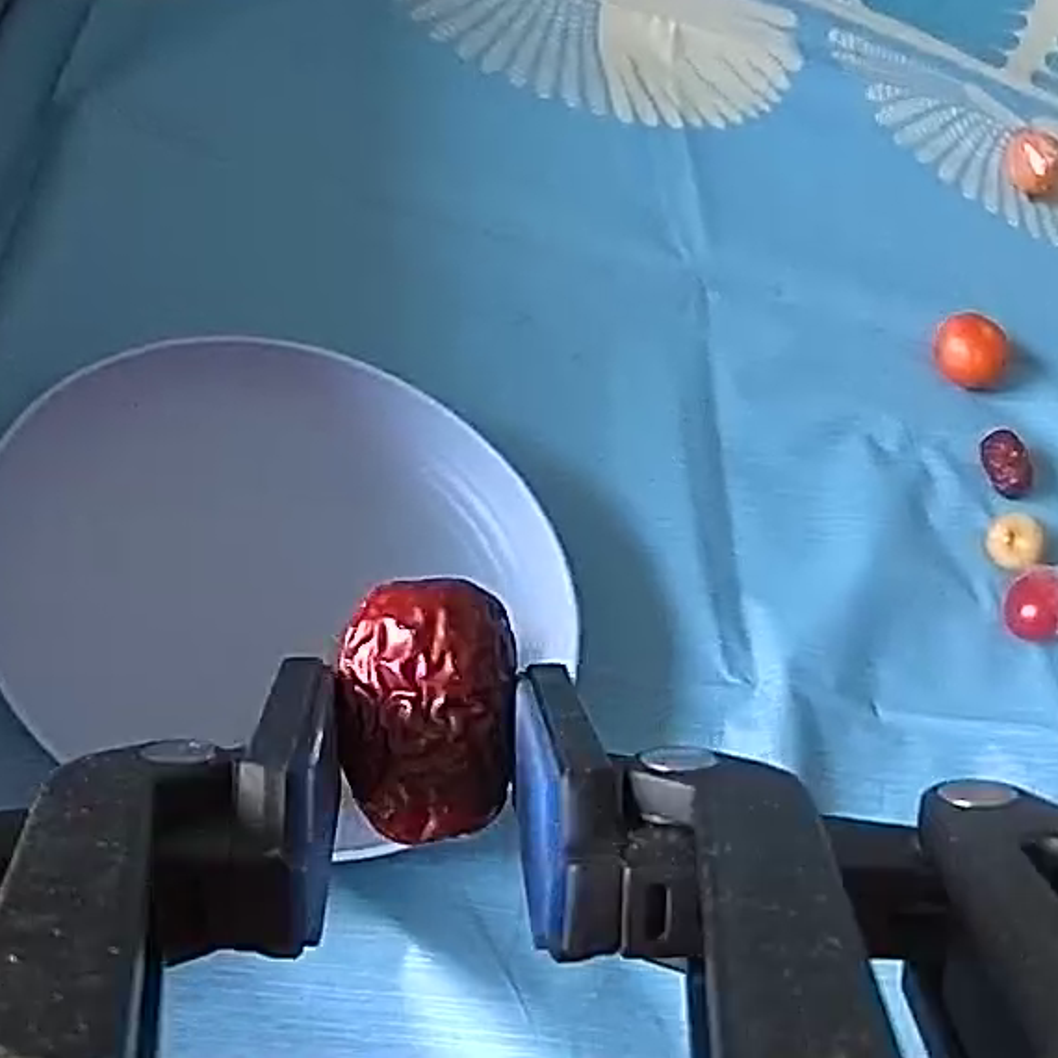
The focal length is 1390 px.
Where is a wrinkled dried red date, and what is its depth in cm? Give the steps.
Pixel: (425, 706)
Opposite edges: (425, 581), (425, 841)
Apparent span = 841 - 581 = 260 px
Physical span: about 2.8 cm
Depth = focal length * physical span / apparent span = 1390 * 2.8 / 260 = 15.0 cm
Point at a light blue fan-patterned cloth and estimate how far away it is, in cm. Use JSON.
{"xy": [658, 329], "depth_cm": 59.0}
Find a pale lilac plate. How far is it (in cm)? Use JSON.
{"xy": [175, 529], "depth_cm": 43.8}
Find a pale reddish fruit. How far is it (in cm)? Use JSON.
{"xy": [1034, 162], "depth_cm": 73.7}
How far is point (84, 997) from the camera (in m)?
0.068
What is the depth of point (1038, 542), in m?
0.537
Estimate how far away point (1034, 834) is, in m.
0.088
